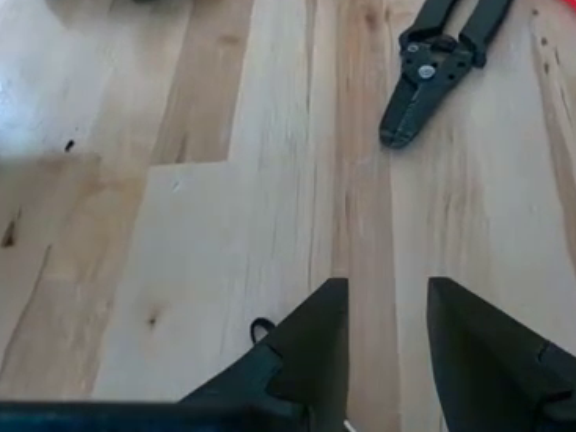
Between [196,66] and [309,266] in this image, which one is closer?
[309,266]

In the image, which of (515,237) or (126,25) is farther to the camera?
(126,25)

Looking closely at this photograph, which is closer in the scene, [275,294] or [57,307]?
[275,294]

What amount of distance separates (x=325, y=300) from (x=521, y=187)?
0.175m

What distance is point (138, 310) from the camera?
24.4cm

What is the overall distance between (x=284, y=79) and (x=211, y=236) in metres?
0.108

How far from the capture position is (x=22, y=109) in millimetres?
338

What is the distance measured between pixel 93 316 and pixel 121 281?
20mm

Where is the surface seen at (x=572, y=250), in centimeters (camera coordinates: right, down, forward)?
(12.4, 1.5, 21.0)

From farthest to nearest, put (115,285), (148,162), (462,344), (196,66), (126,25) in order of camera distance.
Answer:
(126,25) > (196,66) > (148,162) > (115,285) > (462,344)

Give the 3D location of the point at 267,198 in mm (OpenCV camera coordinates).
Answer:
(-10, -9, 260)

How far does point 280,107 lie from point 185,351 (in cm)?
14.1

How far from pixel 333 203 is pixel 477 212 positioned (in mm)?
69

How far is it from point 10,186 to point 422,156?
0.230 m

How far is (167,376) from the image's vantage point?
0.735ft

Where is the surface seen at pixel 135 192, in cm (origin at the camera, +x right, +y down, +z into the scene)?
(-8.0, -1.3, 28.1)

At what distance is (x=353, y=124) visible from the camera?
27.3cm

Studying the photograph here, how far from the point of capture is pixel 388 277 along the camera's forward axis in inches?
8.79

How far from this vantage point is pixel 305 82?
0.975 feet

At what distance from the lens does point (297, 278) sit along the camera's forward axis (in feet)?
0.766

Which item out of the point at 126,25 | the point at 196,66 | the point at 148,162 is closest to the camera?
the point at 148,162

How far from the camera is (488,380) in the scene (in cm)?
6.9

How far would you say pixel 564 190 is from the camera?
0.225m
